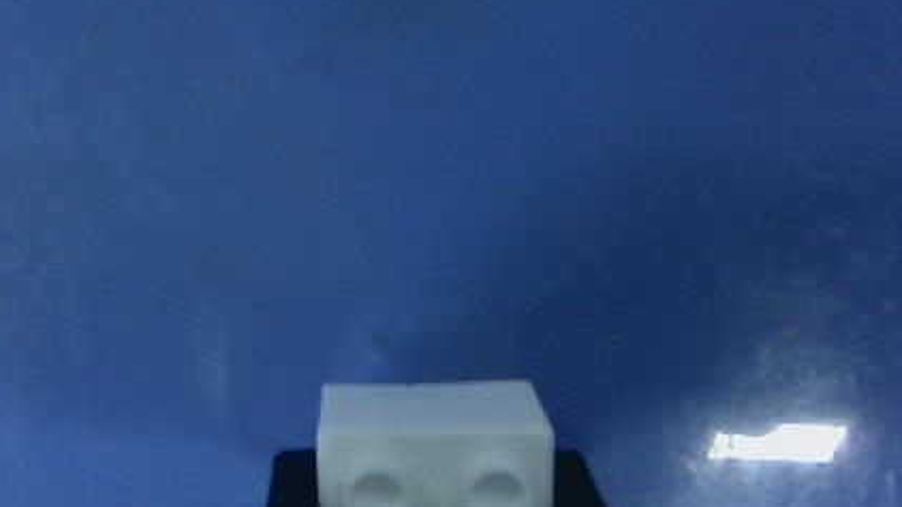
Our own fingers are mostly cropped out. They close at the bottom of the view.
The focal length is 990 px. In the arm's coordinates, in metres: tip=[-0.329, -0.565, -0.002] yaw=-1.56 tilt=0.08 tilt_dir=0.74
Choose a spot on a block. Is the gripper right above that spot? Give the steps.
Block: at (437, 469)
Where the gripper would land: (437, 503)
Offset right in the picture ≈ 0.000 m
Offset up in the picture ≈ 0.013 m
Picture right, in the arm's axes = (cos(yaw), sin(yaw)) = (cos(-1.56), sin(-1.56)) = (0.011, -1.000)
Picture up, in the arm's axes = (-sin(yaw), cos(yaw)) = (1.000, 0.011)
Move = offset right * picture right + offset up * picture up = 0.000 * (0.011, -1.000) + 0.013 * (1.000, 0.011) = (0.013, 0.000) m
New position = tip + move = (-0.329, -0.565) + (0.013, 0.000) = (-0.316, -0.565) m
Length of the move = sqrt(0.013^2 + 0.000^2) = 0.013 m
Lined up (within 0.02 m)? 0.013 < 0.02, so yes
